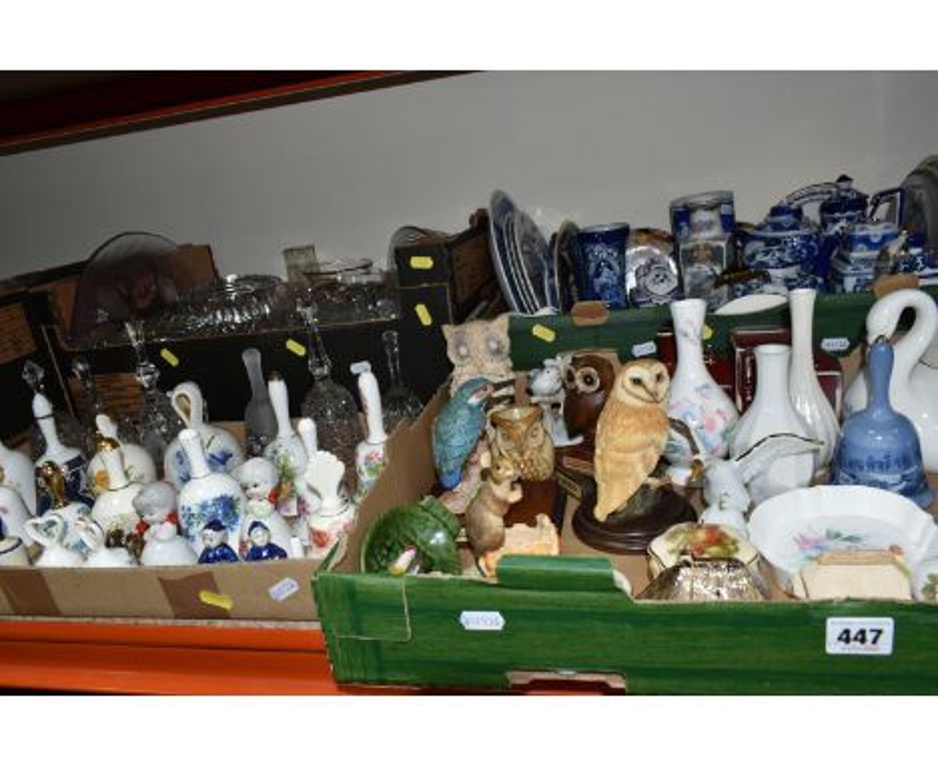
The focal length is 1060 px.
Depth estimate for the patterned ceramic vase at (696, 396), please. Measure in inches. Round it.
41 in
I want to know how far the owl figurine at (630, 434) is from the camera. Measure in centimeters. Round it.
94 cm
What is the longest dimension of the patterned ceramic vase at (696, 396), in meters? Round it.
0.18 m
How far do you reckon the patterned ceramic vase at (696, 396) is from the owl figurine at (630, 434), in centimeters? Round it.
14 cm
